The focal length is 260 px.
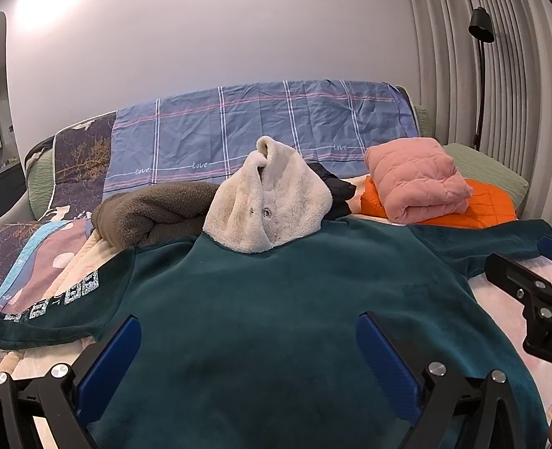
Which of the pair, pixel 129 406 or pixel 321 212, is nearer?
pixel 129 406

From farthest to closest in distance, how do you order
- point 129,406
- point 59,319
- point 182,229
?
point 182,229 > point 59,319 > point 129,406

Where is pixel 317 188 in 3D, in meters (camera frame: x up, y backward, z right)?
(0.069, -0.485, 0.080)

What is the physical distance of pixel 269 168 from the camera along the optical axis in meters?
0.483

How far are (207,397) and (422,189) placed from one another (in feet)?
1.732

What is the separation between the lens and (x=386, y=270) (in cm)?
35.3

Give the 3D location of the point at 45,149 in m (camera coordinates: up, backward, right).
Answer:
(0.480, -0.991, -1.327)

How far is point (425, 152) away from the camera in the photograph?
0.527 meters

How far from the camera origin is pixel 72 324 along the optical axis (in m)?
0.283

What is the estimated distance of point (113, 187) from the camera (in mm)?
951

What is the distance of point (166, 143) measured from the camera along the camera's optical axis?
1022mm

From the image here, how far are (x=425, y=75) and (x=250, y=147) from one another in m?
1.215

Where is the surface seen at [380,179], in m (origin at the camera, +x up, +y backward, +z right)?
(0.111, -0.585, 0.257)

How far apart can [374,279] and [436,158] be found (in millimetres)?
363

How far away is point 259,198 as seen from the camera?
17.13 inches

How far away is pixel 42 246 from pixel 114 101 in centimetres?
94.2

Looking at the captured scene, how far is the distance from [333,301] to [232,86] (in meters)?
1.102

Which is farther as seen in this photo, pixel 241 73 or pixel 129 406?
pixel 241 73

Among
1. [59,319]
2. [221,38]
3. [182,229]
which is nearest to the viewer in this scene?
[59,319]

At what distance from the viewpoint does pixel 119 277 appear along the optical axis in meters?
0.367

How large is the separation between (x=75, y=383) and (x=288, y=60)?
1.410 metres

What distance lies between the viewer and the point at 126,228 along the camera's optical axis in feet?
1.272

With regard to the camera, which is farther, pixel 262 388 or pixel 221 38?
pixel 221 38
